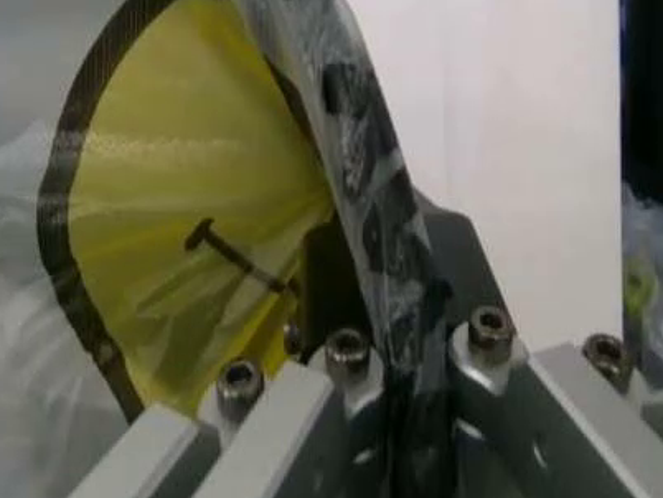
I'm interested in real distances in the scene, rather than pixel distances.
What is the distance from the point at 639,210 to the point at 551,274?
29.2cm

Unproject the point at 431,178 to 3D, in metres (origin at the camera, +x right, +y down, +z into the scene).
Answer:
(0.068, -0.037, 0.367)

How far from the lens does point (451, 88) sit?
350 mm

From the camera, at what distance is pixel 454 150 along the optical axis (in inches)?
14.24

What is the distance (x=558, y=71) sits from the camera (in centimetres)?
35.6

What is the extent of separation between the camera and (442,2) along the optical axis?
1.096 ft

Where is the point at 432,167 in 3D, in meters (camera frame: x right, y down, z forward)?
(0.069, -0.042, 0.363)

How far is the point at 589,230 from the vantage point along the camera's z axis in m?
0.39

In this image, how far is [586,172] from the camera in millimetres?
378

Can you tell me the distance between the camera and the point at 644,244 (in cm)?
59.1

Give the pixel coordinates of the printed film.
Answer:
[177,211]

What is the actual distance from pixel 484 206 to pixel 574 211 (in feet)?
0.22

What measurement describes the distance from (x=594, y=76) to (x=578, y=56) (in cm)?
1.7

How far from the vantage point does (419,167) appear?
364 mm
